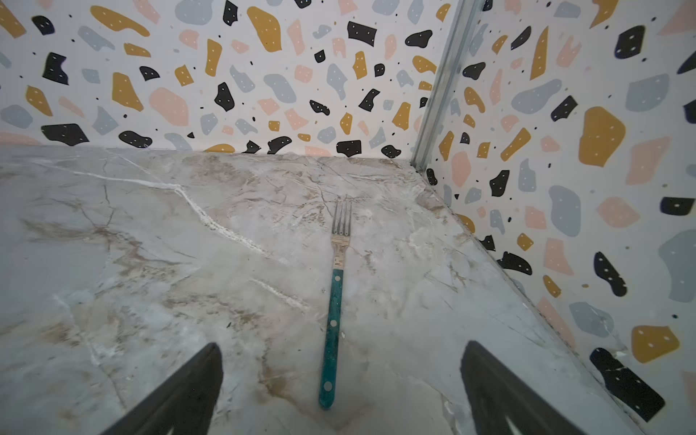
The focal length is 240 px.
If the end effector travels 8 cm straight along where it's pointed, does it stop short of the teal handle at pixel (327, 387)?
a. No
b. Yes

a

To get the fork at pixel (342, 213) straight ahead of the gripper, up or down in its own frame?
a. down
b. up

a

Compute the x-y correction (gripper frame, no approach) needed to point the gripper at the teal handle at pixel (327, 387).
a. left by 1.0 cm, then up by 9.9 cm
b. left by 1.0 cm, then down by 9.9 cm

b

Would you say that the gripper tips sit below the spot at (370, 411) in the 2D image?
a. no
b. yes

a

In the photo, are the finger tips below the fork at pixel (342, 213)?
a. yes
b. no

a

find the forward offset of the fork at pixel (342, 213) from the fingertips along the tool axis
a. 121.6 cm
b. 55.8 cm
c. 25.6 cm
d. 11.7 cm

c

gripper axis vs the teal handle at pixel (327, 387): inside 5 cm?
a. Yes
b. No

b

